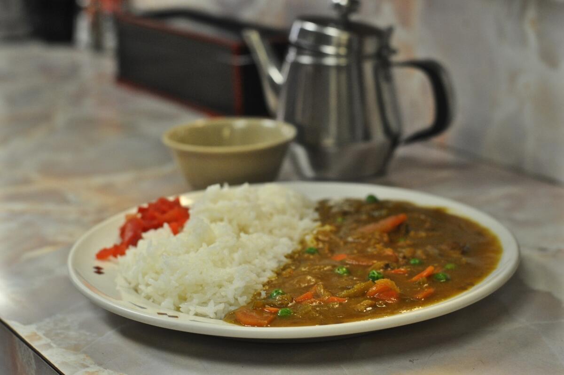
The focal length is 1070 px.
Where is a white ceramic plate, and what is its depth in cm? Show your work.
Position in the image: (162, 317)
Opposite edges: (78, 287), (518, 256)
Size in the image = sqrt((518 - 78)**2 + (287 - 256)**2) = 441 px
Real size ~ 25.2 cm
Distance = focal length * real size / size in the image = 1070 * 25.2 / 441 = 61.1 cm
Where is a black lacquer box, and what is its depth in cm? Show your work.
Position in the image: (192, 61)
Opposite edges: (118, 39), (258, 79)
Size in the image = sqrt((258 - 118)**2 + (79 - 39)**2) = 146 px
Real size ~ 14.9 cm
Distance = focal length * real size / size in the image = 1070 * 14.9 / 146 = 109.2 cm
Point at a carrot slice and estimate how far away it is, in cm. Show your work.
Position in the image: (384, 224)
Opposite edges: (356, 231), (406, 217)
Size in the image = sqrt((406 - 356)**2 + (231 - 217)**2) = 52 px
Real size ~ 3.3 cm
Distance = focal length * real size / size in the image = 1070 * 3.3 / 52 = 67.9 cm
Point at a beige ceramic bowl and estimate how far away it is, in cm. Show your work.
Position in the image: (230, 149)
Opposite edges: (174, 152), (287, 146)
Size in the image = sqrt((287 - 174)**2 + (152 - 146)**2) = 113 px
Real size ~ 8.4 cm
Distance = focal length * real size / size in the image = 1070 * 8.4 / 113 = 79.5 cm
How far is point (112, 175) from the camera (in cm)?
89.2
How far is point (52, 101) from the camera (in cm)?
116.2
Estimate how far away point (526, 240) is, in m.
0.722
